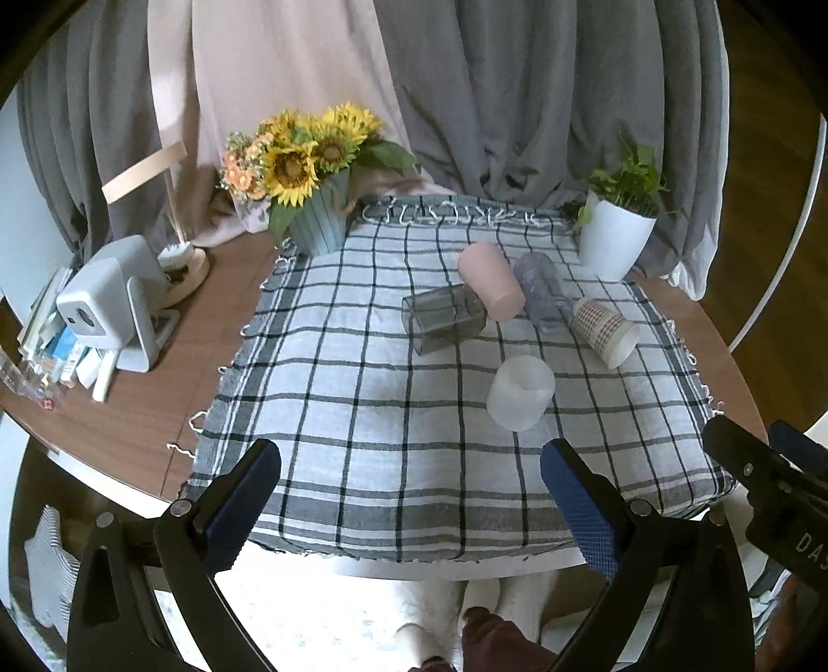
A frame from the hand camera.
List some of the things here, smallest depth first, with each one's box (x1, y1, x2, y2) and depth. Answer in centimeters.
- white translucent cup: [486, 356, 555, 432]; 28.8 cm
- patterned paper cup: [573, 297, 640, 369]; 34.1 cm
- sunflower bouquet: [220, 102, 418, 240]; 34.9 cm
- gray transparent cup: [402, 285, 487, 356]; 38.7 cm
- green potted plant: [578, 145, 667, 281]; 41.3 cm
- pink cup: [457, 241, 525, 322]; 42.5 cm
- white plant pot: [579, 191, 656, 282]; 44.1 cm
- wooden desk lamp: [102, 142, 210, 308]; 50.1 cm
- gray ribbed vase: [289, 169, 350, 256]; 50.9 cm

